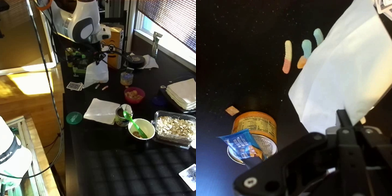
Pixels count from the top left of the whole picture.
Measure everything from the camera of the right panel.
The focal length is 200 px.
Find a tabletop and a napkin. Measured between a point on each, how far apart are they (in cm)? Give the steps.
Tabletop: pixel (198, 163), depth ~ 45.5 cm
Napkin: pixel (347, 68), depth ~ 16.3 cm
Offset across the image ~ 33.5 cm
Depth offset = 45.5 - 16.3 = 29.2 cm
Total distance = sqrt(offset across the image**2 + depth offset**2) = sqrt(33.5**2 + 29.2**2) = 44.4 cm
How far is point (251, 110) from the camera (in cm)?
38.2
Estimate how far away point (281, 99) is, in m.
0.375
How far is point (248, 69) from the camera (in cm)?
32.7
